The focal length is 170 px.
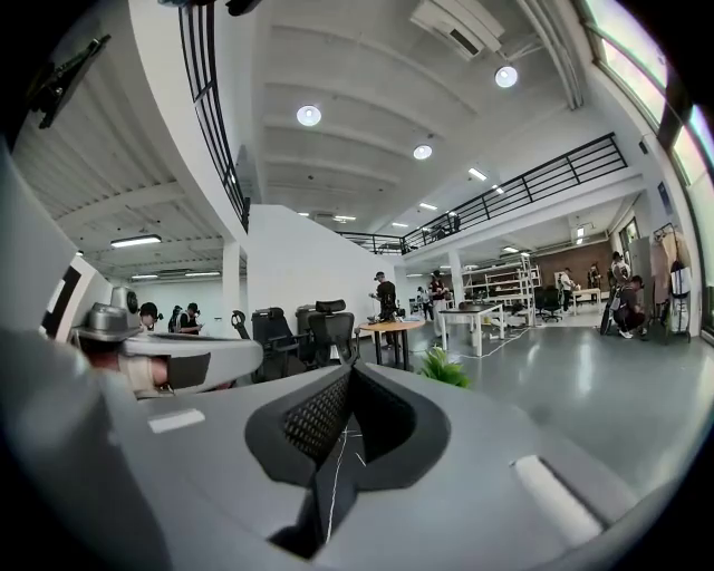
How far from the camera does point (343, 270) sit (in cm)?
424.8

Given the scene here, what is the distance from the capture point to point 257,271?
11.032 ft

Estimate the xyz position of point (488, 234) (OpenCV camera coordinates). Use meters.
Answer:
(3.555, -1.291, 3.778)

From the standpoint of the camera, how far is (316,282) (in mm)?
3861

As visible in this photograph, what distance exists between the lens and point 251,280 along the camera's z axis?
3.29 meters

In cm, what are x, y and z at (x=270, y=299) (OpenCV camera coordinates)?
(-182.1, 35.9, 335.5)

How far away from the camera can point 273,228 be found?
144.87 inches

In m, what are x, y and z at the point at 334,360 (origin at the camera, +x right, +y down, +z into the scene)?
(-0.256, 0.910, 1.847)

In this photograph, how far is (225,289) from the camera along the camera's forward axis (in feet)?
8.10

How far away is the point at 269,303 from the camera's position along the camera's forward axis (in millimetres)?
3329

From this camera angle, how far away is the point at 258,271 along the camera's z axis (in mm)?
3372

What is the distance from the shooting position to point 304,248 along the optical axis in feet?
12.79
